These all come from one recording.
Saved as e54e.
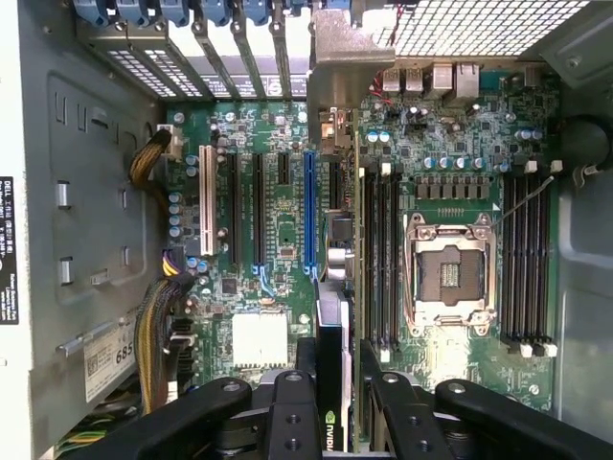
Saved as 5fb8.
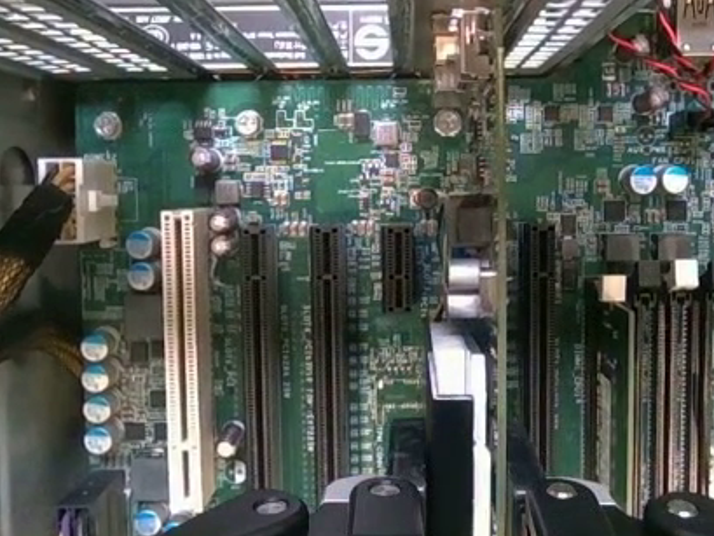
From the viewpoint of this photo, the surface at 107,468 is 21.3 cm away.
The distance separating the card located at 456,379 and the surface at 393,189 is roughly 7.6 cm.
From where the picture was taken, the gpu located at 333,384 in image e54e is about 13.1 cm away.
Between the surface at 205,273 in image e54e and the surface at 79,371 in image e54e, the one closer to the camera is the surface at 79,371 in image e54e.
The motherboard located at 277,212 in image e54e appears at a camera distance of 30.7 cm.
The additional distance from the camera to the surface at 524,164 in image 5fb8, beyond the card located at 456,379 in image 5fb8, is 5.6 cm.
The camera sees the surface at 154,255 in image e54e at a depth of 29.3 cm.
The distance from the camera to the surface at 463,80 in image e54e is 27.5 cm.
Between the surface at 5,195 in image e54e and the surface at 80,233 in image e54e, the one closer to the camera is the surface at 5,195 in image e54e.
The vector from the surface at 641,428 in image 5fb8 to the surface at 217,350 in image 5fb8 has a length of 12.8 cm.
